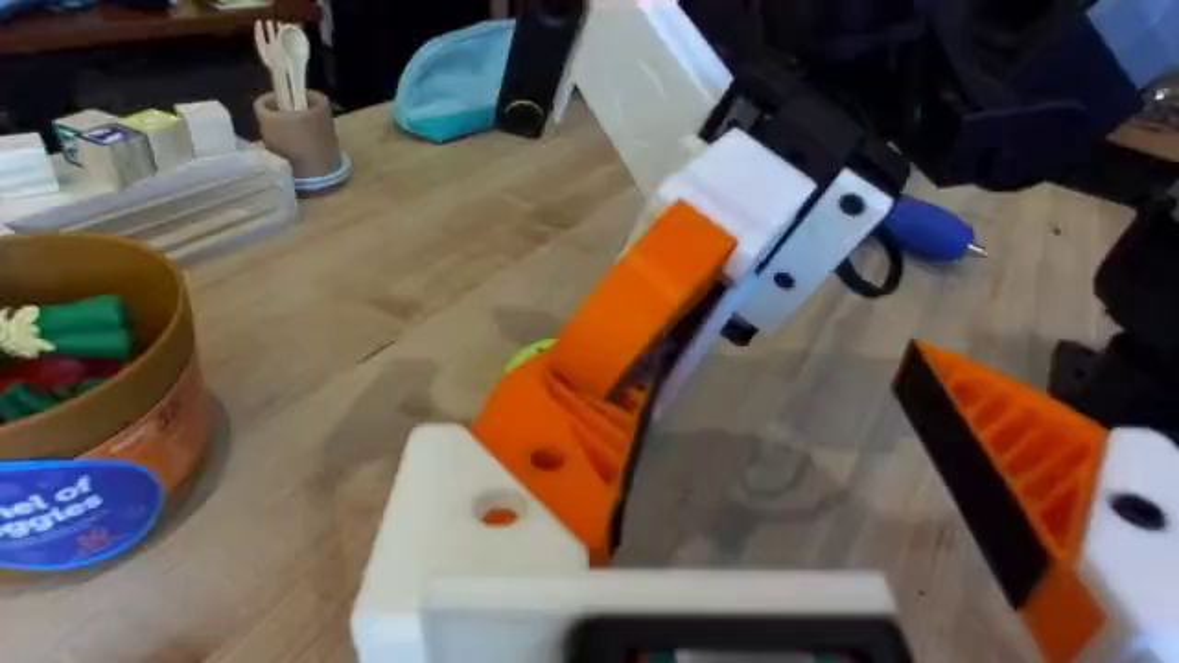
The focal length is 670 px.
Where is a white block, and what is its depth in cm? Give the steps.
Location: (207, 116)
Edges: (197, 101), (220, 153)
Apparent span = sqrt((220 - 197)^2 + (153 - 101)^2) = 57 px
Actual span ≈ 4.1 cm
Distance from the camera = focal length * actual span / apparent span = 670 * 4.1 / 57 = 48.2 cm
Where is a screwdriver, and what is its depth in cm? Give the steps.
Location: (934, 236)
Edges: (925, 258), (948, 212)
Apparent span = sqrt((948 - 925)^2 + (258 - 212)^2) = 51 px
Actual span ≈ 4.4 cm
Distance from the camera = focal length * actual span / apparent span = 670 * 4.4 / 51 = 57.8 cm
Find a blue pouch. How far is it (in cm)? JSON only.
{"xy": [452, 76], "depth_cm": 68.0}
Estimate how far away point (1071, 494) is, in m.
0.116
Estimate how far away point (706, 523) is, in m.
0.351
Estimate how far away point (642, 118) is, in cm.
27.1
